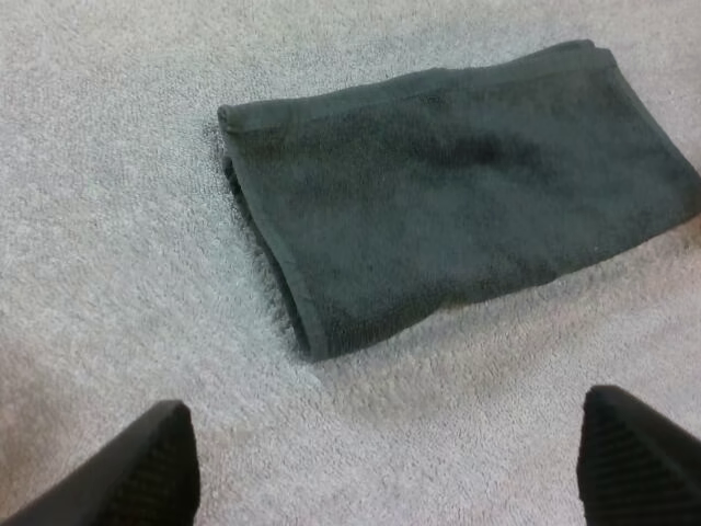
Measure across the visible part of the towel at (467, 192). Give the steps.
Physical size ≈ 14.3 cm
Edges: (425, 71), (504, 294)
Size in the image = sqrt((504 - 425)^2 + (294 - 71)^2) = 237 px
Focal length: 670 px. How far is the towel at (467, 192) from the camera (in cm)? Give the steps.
Depth = focal length * physical size / size in the image = 670 * 14.3 / 237 = 40.4 cm
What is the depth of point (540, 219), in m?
0.397
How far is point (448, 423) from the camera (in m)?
0.342
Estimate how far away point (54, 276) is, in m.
0.305
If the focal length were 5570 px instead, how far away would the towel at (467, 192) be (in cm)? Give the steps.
Depth = focal length * physical size / size in the image = 5570 * 14.3 / 237 = 336.1 cm
